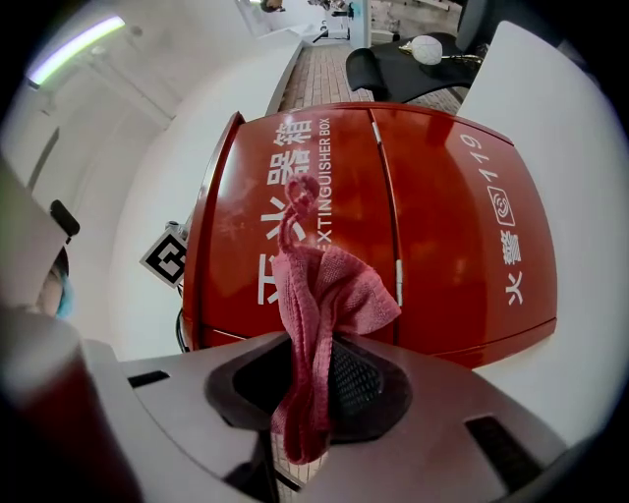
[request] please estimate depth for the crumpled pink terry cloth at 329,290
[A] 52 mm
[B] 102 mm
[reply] [B]
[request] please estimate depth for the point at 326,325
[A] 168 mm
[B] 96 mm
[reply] [B]
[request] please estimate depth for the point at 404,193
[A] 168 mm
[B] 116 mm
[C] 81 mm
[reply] [B]
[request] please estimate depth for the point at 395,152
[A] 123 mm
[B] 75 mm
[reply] [A]
